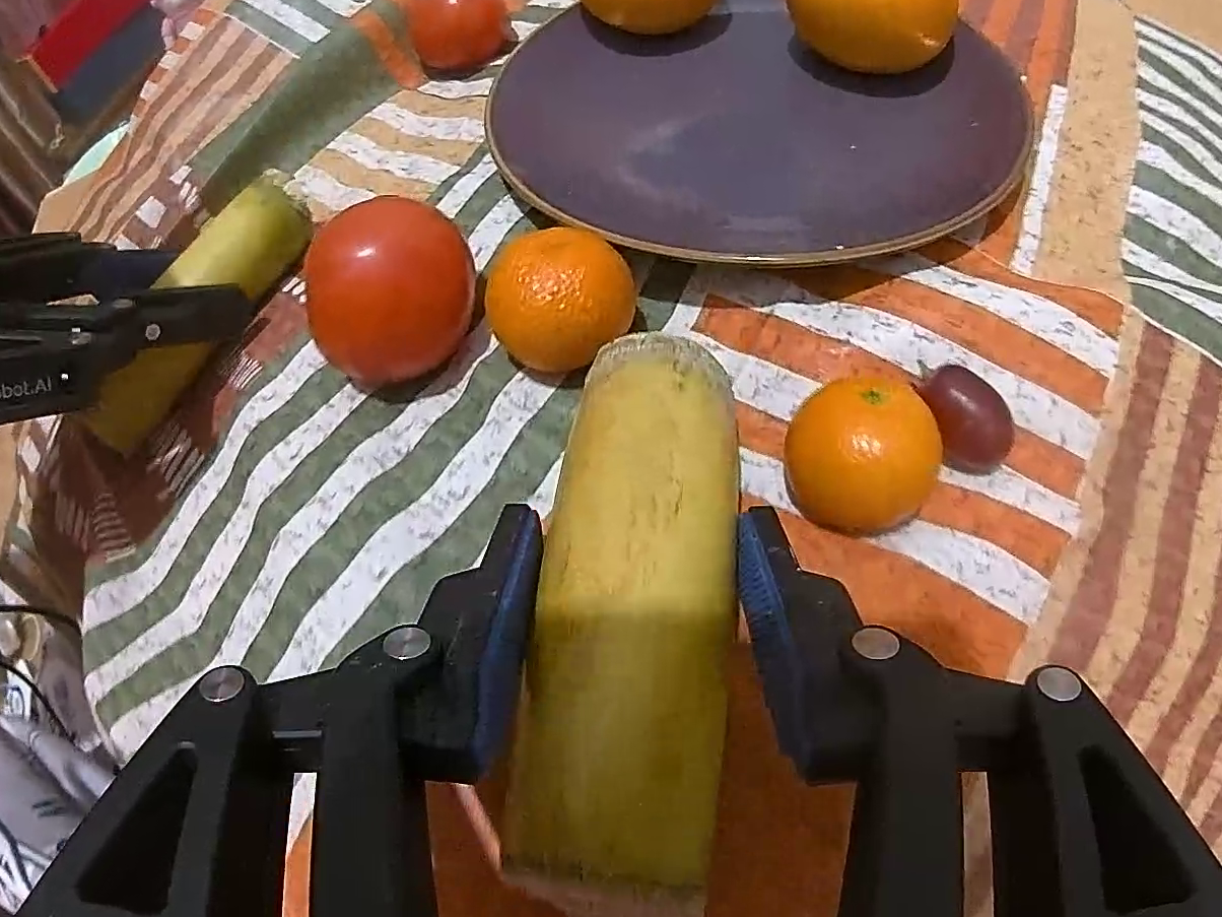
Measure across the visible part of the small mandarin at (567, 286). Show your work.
Physical size ≈ 3.5 cm
Edge pixels: (502, 343), (613, 247)
Size in pixels = sqrt((613 - 502)^2 + (343 - 247)^2) = 147 px
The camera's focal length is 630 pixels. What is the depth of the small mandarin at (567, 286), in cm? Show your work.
Distance = focal length * physical size / size in pixels = 630 * 3.5 / 147 = 15.0 cm
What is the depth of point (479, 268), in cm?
18.2
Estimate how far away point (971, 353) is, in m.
0.142
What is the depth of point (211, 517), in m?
0.147
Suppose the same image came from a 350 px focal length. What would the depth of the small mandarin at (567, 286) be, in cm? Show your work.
Distance = focal length * physical size / size in pixels = 350 * 3.5 / 147 = 8.3 cm
